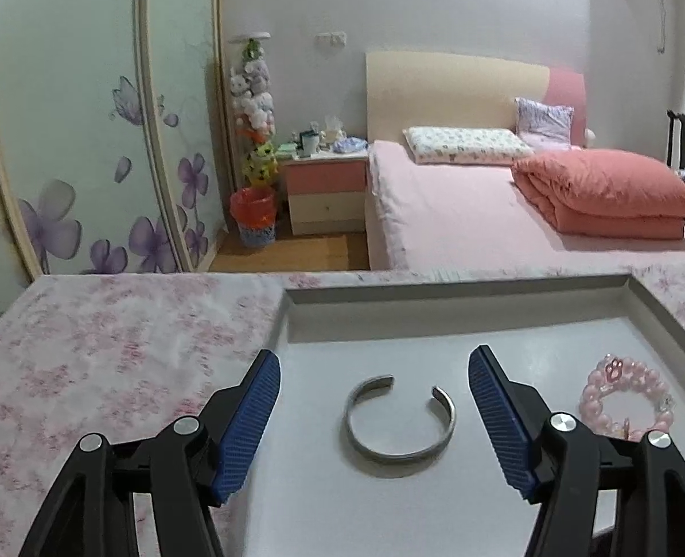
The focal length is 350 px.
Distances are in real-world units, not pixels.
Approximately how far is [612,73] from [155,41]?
2780 millimetres

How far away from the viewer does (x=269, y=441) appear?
0.195 metres

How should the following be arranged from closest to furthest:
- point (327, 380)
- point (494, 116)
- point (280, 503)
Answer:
point (280, 503), point (327, 380), point (494, 116)

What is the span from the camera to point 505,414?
0.079 meters

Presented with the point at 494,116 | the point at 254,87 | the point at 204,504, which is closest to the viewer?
the point at 204,504

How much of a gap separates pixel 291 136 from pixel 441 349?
2035 mm

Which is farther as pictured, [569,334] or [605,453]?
[569,334]

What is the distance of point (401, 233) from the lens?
3.520 ft

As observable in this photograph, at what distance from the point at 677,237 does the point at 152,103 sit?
216.3 cm

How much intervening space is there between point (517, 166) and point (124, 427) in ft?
5.207

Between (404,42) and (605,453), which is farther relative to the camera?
(404,42)

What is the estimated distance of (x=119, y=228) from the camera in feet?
3.517

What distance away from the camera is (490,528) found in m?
0.137

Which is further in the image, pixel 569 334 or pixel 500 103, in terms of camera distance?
pixel 500 103

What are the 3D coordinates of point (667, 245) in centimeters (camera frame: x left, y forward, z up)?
(-123.0, 91.7, 11.1)

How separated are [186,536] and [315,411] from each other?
0.573 ft

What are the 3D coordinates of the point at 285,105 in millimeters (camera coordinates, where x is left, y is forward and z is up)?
(357, 1930, 1025)

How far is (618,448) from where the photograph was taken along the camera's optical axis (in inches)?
2.36

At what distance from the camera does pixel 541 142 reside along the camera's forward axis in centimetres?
167.7

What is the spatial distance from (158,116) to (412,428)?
4.852ft

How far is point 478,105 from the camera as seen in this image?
181.6cm

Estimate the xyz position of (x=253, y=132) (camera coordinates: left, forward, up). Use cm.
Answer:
(52.1, 185.1, 81.7)

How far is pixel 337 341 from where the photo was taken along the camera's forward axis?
26.6 centimetres
